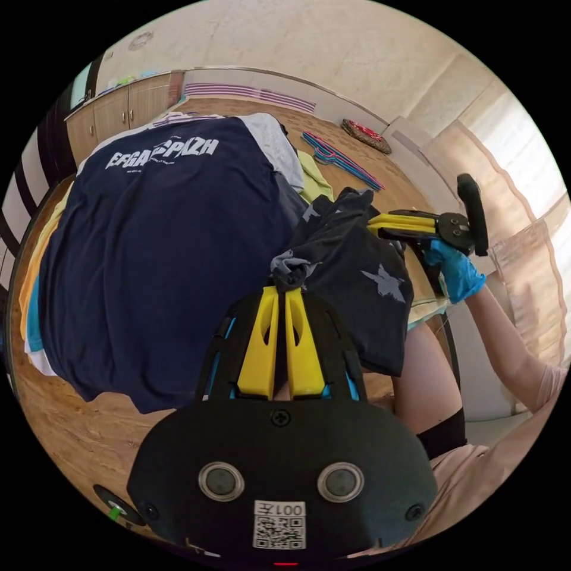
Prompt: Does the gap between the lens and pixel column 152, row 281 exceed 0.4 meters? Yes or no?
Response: no

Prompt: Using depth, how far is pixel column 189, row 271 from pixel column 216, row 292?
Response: about 0.041 meters

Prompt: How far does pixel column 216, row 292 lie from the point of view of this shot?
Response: about 0.185 meters

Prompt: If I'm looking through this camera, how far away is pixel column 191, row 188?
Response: about 0.202 meters

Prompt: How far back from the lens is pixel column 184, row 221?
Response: about 0.183 meters

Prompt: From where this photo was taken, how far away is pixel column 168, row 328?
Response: about 0.156 meters

